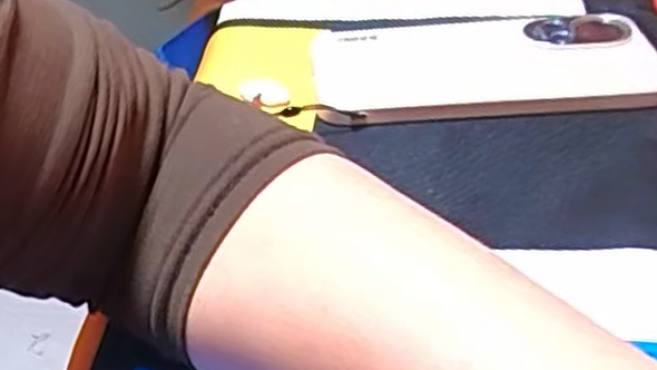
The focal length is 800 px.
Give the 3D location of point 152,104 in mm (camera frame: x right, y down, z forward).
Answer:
(-54, -25, 243)

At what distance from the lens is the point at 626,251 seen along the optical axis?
0.315 m

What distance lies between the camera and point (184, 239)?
0.229 m

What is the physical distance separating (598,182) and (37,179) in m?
0.243

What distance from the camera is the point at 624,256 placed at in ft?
1.038

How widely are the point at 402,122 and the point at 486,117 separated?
0.038m

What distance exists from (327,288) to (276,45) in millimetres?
288

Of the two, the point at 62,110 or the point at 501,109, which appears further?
the point at 501,109

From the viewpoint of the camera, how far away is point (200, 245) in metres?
0.226

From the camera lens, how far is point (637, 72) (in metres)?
0.404

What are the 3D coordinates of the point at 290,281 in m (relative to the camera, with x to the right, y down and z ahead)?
(-0.011, 0.026, 0.212)

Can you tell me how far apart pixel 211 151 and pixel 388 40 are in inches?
8.85

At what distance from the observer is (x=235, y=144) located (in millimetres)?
242

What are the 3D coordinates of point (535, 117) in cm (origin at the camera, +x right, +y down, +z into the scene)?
(9.2, -2.9, 39.1)

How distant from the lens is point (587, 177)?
359 mm

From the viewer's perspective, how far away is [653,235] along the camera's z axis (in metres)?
0.319

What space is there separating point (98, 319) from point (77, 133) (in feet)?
0.291

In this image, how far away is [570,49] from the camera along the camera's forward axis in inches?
16.62
